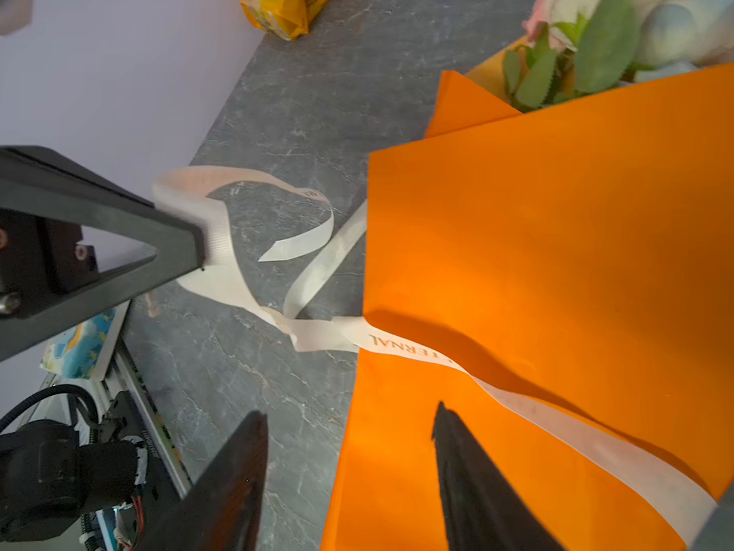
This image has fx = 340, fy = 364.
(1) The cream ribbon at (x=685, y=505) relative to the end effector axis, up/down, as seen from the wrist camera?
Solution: down: 4.1 inches
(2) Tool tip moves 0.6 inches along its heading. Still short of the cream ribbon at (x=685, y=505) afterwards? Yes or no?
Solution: yes
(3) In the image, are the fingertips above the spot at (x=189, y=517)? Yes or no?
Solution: yes
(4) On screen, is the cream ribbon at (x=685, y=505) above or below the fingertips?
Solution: below
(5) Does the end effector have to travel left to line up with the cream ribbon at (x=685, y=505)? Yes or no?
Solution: no
